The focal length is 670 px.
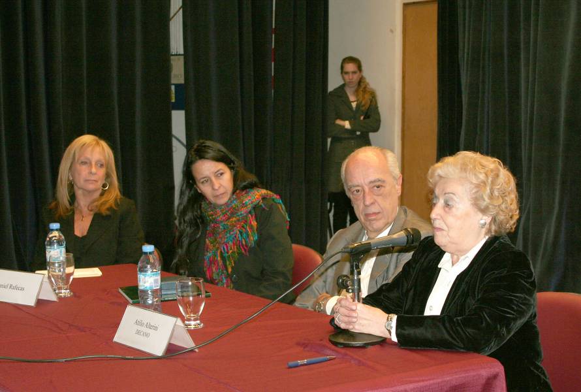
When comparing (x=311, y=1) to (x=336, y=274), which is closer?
(x=336, y=274)

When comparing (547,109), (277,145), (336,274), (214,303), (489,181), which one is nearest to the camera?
(489,181)

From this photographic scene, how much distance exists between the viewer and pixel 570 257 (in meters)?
4.61

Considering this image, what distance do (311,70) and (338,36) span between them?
75 cm

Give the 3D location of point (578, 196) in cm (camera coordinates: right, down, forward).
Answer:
(195, 1, 457)

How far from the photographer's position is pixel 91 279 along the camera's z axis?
282 cm

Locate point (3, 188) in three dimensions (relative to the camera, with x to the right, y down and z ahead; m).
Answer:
(-1.78, -0.05, 4.17)

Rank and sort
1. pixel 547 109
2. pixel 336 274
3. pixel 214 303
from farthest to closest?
1. pixel 547 109
2. pixel 336 274
3. pixel 214 303

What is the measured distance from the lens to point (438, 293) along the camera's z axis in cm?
202

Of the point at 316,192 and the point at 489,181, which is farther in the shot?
the point at 316,192

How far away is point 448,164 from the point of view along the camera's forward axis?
6.58 ft

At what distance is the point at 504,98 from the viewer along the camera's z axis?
5.02 m

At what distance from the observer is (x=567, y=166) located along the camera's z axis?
4.61 m

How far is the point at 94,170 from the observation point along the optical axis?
3.57 metres

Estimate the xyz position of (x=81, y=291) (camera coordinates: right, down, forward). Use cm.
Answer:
(-80, 36, 256)

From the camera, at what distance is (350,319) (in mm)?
1795

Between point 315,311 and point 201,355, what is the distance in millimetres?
675

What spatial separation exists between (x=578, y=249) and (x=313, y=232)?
2298 millimetres

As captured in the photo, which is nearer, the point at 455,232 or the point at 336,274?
the point at 455,232

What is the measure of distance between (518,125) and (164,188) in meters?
2.66

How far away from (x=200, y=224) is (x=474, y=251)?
1.65 metres

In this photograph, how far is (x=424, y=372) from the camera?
153 centimetres

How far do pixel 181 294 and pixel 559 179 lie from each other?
3.45m
